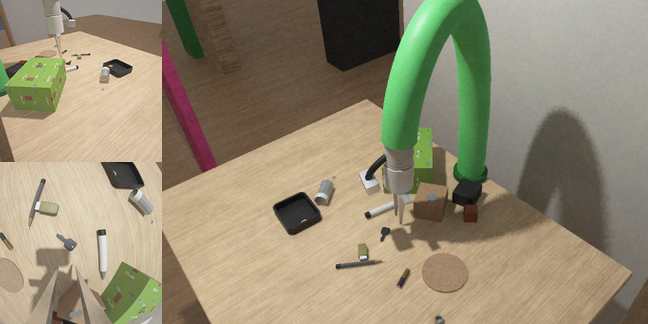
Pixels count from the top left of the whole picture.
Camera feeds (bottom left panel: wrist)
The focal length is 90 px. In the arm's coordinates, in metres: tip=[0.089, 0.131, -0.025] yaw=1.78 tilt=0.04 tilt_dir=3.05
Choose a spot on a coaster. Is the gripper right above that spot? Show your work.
Coaster: at (8, 275)
Where the gripper would land: (66, 260)
Gap right in the image ≈ -0.139 m
Gap up in the image ≈ -0.038 m
Image right, in the arm's axes = (cos(yaw), sin(yaw)) = (cos(1.78), sin(1.78)) = (-0.208, 0.978)
Image up, in the arm's axes = (-sin(yaw), cos(yaw)) = (-0.978, -0.208)
Move = gap right * image right + gap up * image up = -0.139 * (-0.208, 0.978) + (-0.038) * (-0.978, -0.208) = (0.066, -0.128) m
Target = tip + move = (0.089, 0.131) + (0.066, -0.128) = (0.155, 0.003) m
Length of the move = sqrt(0.066^2 + (-0.128)^2) = 0.144 m
Lined up (within 0.02 m)? 0.144 >= 0.02, so no
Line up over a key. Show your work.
Key: at (67, 242)
Where the gripper would land: (66, 260)
Gap right in the image ≈ 0.002 m
Gap up in the image ≈ 0.034 m
Image right, in the arm's axes = (cos(yaw), sin(yaw)) = (cos(1.78), sin(1.78)) = (-0.208, 0.978)
Image up, in the arm's axes = (-sin(yaw), cos(yaw)) = (-0.978, -0.208)
Move = gap right * image right + gap up * image up = 0.002 * (-0.208, 0.978) + 0.034 * (-0.978, -0.208) = (-0.034, -0.005) m
Target = tip + move = (0.089, 0.131) + (-0.034, -0.005) = (0.055, 0.126) m
Length of the move = sqrt((-0.034)^2 + (-0.005)^2) = 0.034 m
Lined up to begin with (within 0.02 m)? 0.034 >= 0.02, so no
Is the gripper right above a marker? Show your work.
Marker: at (102, 251)
Where the gripper would land: (66, 260)
Gap right in the image ≈ 0.067 m
Gap up in the image ≈ 0.018 m
Image right, in the arm's axes = (cos(yaw), sin(yaw)) = (cos(1.78), sin(1.78)) = (-0.208, 0.978)
Image up, in the arm's axes = (-sin(yaw), cos(yaw)) = (-0.978, -0.208)
Move = gap right * image right + gap up * image up = 0.067 * (-0.208, 0.978) + 0.018 * (-0.978, -0.208) = (-0.032, 0.062) m
Target = tip + move = (0.089, 0.131) + (-0.032, 0.062) = (0.057, 0.193) m
Length of the move = sqrt((-0.032)^2 + 0.062^2) = 0.070 m
Lined up (within 0.02 m)? 0.070 >= 0.02, so no
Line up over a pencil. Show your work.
Pencil: at (35, 201)
Where the gripper would land: (66, 260)
Gap right in the image ≈ -0.056 m
Gap up in the image ≈ 0.114 m
Image right, in the arm's axes = (cos(yaw), sin(yaw)) = (cos(1.78), sin(1.78)) = (-0.208, 0.978)
Image up, in the arm's axes = (-sin(yaw), cos(yaw)) = (-0.978, -0.208)
Move = gap right * image right + gap up * image up = -0.056 * (-0.208, 0.978) + 0.114 * (-0.978, -0.208) = (-0.100, -0.078) m
Target = tip + move = (0.089, 0.131) + (-0.100, -0.078) = (-0.011, 0.053) m
Length of the move = sqrt((-0.100)^2 + (-0.078)^2) = 0.127 m
Lined up to begin with (within 0.02 m)? 0.127 >= 0.02, so no
